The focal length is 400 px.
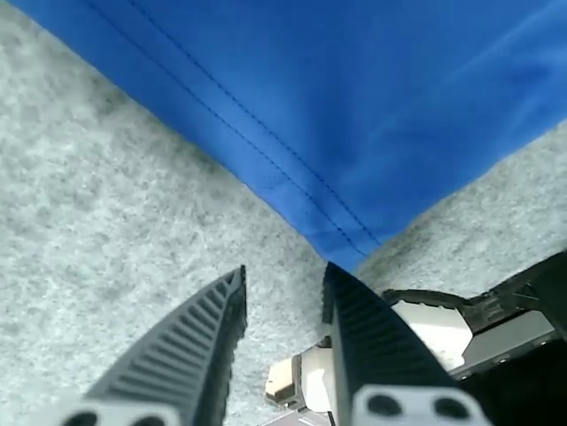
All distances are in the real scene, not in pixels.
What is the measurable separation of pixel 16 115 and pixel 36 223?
1.61 inches

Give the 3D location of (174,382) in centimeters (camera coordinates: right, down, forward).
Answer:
(-2.0, 3.5, 8.2)

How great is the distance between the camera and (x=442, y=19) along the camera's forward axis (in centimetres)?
10.7

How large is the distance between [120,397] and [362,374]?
1.92 inches

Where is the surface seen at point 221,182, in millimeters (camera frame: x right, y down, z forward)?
(-18, -9, 134)

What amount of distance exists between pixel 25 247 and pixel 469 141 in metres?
0.157

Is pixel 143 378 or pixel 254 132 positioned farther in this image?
pixel 254 132

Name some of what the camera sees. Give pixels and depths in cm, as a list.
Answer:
- shirt [337, 133]: 12.9 cm

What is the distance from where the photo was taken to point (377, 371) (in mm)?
85

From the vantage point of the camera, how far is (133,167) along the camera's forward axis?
12.2cm

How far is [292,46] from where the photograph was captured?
104 millimetres

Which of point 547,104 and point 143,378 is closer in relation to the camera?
point 143,378

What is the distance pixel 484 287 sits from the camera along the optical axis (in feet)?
0.699

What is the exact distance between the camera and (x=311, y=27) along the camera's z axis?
0.101 metres

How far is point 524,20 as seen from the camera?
0.112 m

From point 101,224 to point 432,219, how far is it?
0.432 ft

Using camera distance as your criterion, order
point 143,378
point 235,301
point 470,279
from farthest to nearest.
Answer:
point 470,279, point 235,301, point 143,378

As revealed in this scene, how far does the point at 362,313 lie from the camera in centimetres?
10.7
